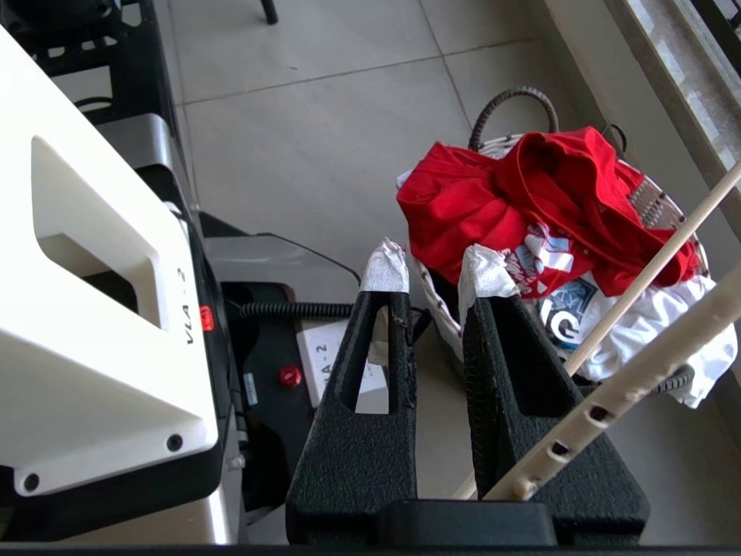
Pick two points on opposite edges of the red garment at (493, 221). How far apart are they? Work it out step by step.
Physical size ≈ 26.8 cm
Edges: (410, 230), (633, 208)
Size in pixels = √((633 − 410)² + (230 − 208)²) = 224 px
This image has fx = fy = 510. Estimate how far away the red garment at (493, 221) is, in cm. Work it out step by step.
Depth = focal length × physical size ÷ size in pixels = 510 × 26.8 ÷ 224 = 61.0 cm
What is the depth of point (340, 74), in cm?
117.3
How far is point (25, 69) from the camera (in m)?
0.244
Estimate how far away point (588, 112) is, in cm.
109.3
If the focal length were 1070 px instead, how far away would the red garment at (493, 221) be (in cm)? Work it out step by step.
Depth = focal length × physical size ÷ size in pixels = 1070 × 26.8 ÷ 224 = 128.0 cm
